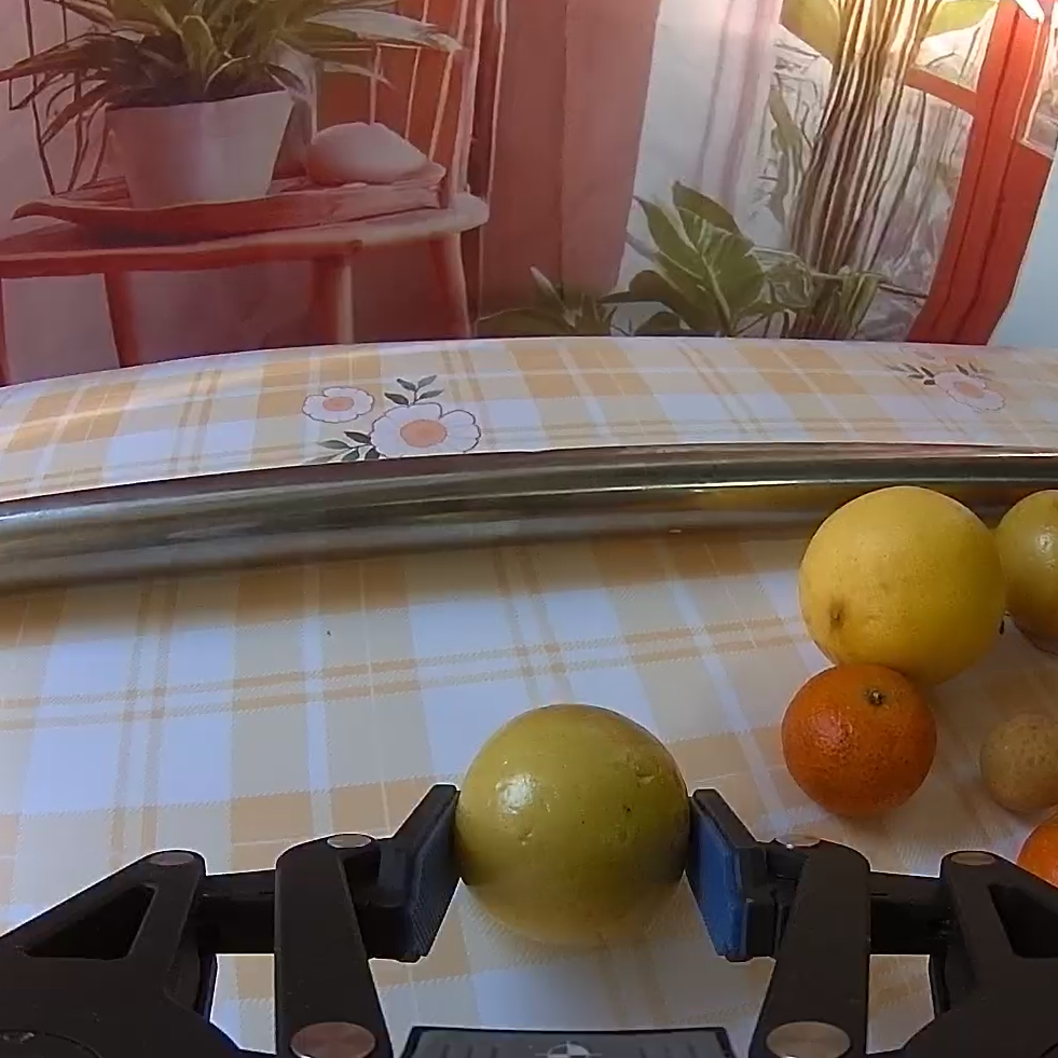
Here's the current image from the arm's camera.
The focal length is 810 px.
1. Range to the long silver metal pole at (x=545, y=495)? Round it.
~23 cm
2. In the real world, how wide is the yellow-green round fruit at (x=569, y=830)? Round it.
~4 cm
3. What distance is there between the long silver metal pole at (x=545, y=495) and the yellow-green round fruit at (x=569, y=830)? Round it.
~12 cm
